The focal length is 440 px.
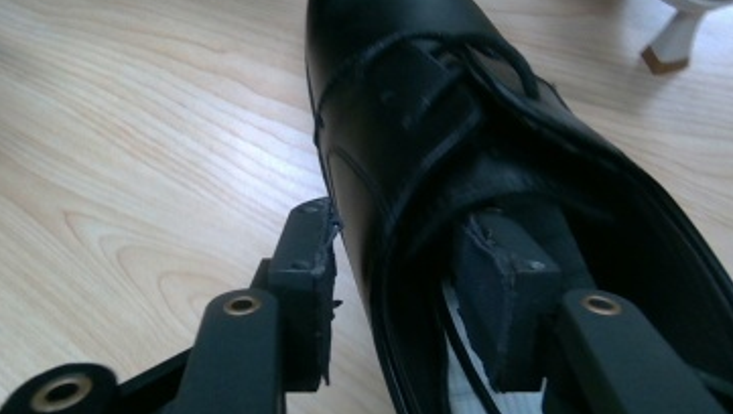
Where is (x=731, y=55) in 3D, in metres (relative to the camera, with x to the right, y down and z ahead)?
(0.170, -0.071, 0.208)

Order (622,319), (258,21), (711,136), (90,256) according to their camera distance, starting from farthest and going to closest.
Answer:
(258,21), (90,256), (711,136), (622,319)

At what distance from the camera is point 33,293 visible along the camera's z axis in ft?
0.724

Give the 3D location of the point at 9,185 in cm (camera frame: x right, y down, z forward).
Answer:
(-21.1, -1.3, 25.5)

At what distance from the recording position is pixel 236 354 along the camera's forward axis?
6.0 cm

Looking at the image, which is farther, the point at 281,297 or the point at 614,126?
the point at 614,126

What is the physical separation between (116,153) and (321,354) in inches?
8.89

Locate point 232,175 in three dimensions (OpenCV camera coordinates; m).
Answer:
(-0.070, -0.016, 0.229)

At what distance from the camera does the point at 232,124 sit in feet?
0.798

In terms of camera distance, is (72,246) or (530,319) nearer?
(530,319)

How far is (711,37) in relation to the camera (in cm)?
21.4

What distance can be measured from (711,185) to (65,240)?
12.15 inches

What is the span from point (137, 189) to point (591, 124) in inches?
9.14

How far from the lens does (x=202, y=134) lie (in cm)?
24.4

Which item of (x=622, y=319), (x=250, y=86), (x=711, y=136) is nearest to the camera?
(x=622, y=319)

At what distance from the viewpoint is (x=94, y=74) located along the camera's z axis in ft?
0.924

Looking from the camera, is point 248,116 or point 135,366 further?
point 248,116

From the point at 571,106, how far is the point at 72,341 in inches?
10.35

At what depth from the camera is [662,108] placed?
0.666 feet

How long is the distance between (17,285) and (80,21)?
0.630 ft

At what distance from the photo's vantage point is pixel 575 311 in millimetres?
68

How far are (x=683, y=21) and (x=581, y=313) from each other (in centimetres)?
19.2

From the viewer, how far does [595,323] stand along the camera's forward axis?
2.56 inches
